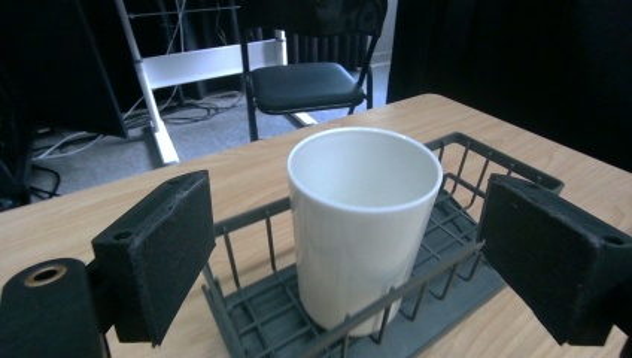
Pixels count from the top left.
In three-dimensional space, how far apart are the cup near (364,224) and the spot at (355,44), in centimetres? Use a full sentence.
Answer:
In the real scene, the cup near (364,224) and the spot at (355,44) are separated by 239.4 cm, point to point.
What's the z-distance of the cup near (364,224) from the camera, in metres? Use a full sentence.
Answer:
The estimated depth of the cup near (364,224) from the camera is 0.131 m.
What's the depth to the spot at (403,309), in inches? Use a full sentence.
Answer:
From the lens, the spot at (403,309) is about 9.2 in away.
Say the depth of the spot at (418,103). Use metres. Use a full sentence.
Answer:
The camera is separated from the spot at (418,103) by 0.571 m.
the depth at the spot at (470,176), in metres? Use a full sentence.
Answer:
From the viewpoint of this photo, the spot at (470,176) is 0.398 m away.
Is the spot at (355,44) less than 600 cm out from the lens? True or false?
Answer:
True
